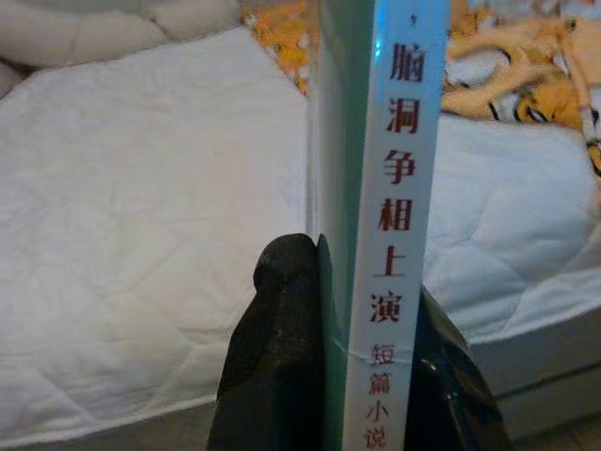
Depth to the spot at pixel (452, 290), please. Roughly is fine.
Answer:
41 cm
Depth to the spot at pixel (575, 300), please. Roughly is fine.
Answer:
43 cm
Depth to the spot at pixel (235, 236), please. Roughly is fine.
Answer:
46 cm
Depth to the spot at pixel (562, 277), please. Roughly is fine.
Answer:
44 cm
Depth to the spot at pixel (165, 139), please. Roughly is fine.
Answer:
68 cm
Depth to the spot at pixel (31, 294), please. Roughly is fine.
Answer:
43 cm
